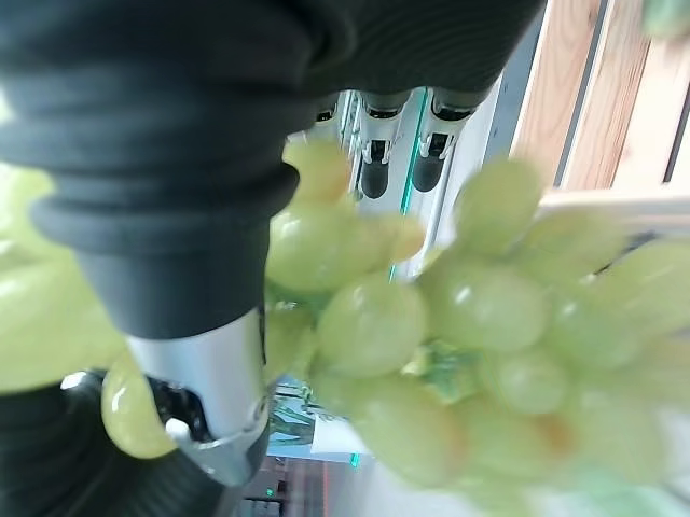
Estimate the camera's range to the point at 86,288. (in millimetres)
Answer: 81 millimetres
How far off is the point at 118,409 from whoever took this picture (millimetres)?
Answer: 92 millimetres
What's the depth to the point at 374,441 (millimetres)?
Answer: 86 millimetres
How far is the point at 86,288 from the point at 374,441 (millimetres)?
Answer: 79 millimetres
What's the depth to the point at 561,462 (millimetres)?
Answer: 95 millimetres
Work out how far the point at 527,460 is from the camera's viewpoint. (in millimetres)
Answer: 93 millimetres
